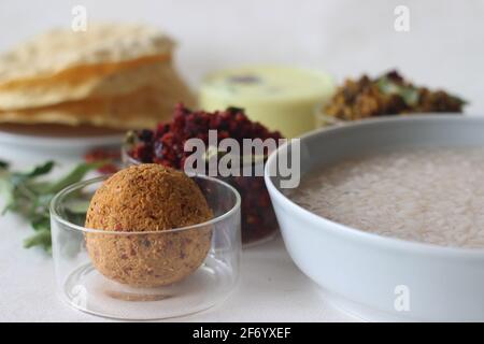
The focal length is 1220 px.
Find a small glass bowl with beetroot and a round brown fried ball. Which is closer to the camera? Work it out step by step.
Small glass bowl with beetroot: at (210, 138), depth ≈ 56.3 cm
Round brown fried ball: at (151, 215), depth ≈ 50.7 cm
Depths: 50.7 < 56.3
Closer to the camera: round brown fried ball
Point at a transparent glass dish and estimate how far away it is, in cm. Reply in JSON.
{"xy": [139, 245], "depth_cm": 50.1}
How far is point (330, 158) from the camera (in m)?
0.598
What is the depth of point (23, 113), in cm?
71.5
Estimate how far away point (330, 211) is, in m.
0.528
